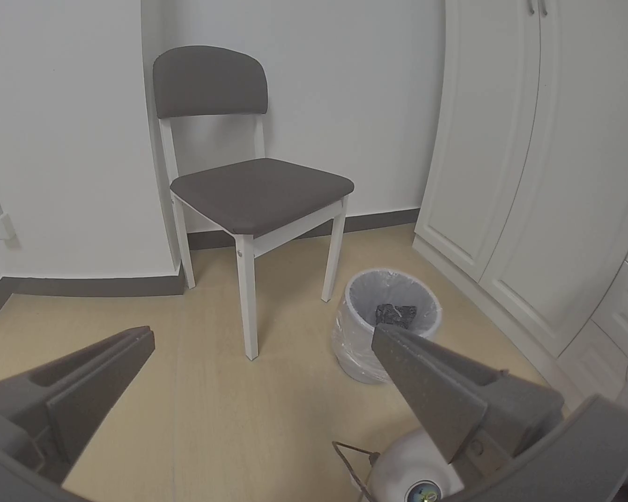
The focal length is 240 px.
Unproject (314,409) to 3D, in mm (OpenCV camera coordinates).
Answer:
(17, 392, 563)

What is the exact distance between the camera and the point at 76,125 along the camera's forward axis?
1.236 feet

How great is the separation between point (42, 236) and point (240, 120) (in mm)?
834

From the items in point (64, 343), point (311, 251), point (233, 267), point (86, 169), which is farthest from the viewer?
point (311, 251)

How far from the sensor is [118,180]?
50.8cm

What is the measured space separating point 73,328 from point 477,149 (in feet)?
4.988

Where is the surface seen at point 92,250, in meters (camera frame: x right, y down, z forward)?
(-0.708, 0.027, 0.581)

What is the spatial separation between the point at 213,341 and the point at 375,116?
3.565ft

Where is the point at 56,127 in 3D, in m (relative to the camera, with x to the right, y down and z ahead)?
(-0.671, -0.307, 0.353)

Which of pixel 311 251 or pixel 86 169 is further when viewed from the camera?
pixel 311 251

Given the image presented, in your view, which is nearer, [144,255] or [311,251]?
[144,255]

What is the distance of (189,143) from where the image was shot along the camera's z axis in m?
0.753

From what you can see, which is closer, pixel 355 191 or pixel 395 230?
pixel 355 191

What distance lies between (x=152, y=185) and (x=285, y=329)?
58.5cm

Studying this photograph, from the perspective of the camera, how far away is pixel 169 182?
58.2cm

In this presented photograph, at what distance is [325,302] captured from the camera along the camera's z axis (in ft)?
2.846

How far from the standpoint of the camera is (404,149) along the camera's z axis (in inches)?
44.89

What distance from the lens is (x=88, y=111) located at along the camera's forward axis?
37.5cm

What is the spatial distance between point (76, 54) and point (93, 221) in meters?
0.491

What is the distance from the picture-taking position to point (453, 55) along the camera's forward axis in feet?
2.296

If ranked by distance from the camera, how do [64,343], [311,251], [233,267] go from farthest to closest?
[311,251]
[233,267]
[64,343]

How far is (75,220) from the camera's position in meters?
0.509

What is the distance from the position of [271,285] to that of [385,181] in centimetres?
76.6
